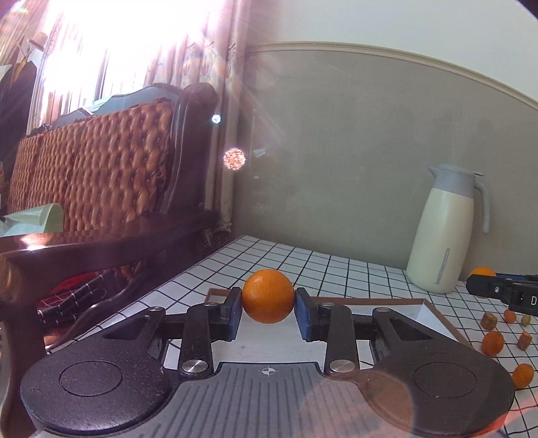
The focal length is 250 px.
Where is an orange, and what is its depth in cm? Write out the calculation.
Location: (268, 291)
Opposite edges: (268, 269), (268, 323)
Span in pixels = 323 − 269 = 54 px
Actual span ≈ 3.2 cm
Depth = focal length × actual span / span in pixels = 250 × 3.2 / 54 = 14.8 cm
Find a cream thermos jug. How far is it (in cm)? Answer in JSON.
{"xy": [445, 227], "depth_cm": 41.9}
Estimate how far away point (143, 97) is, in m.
0.609
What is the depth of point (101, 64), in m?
0.921
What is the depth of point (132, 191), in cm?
54.6
